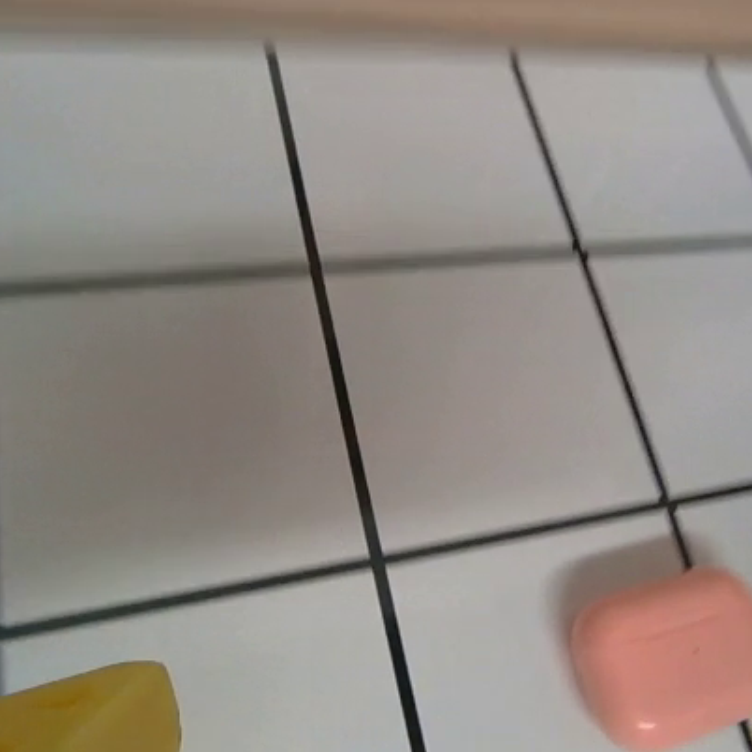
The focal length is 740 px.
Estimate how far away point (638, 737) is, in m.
0.20
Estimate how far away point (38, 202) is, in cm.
23.0
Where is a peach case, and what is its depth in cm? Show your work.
Pixel: (674, 655)
Opposite edges: (646, 586), (703, 734)
Size in the image = sqrt((703 - 646)^2 + (734 - 586)^2) = 159 px
Actual size: about 4.3 cm
Distance from the camera = focal length * actual size / size in the image = 740 * 4.3 / 159 = 20.0 cm
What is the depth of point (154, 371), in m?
0.22
